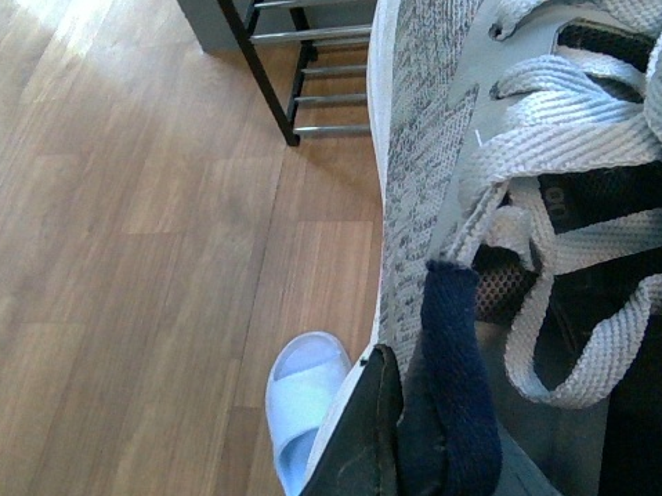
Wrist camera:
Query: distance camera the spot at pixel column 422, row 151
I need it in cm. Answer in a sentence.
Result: The z-distance from the camera to the spot at pixel column 422, row 151 is 11.6 centimetres.
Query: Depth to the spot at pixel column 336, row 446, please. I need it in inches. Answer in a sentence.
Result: Relative to the camera, the spot at pixel column 336, row 446 sits at a depth of 2.7 inches.
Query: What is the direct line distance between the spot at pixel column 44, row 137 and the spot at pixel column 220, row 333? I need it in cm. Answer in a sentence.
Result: The real-world distance between the spot at pixel column 44, row 137 and the spot at pixel column 220, row 333 is approximately 59.7 centimetres.
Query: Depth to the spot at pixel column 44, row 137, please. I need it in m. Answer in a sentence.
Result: In this image, the depth of the spot at pixel column 44, row 137 is roughly 1.071 metres.
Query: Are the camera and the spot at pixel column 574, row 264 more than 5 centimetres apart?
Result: Yes.
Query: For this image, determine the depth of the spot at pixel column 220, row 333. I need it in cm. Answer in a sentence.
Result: The spot at pixel column 220, row 333 appears at a camera distance of 77.0 centimetres.
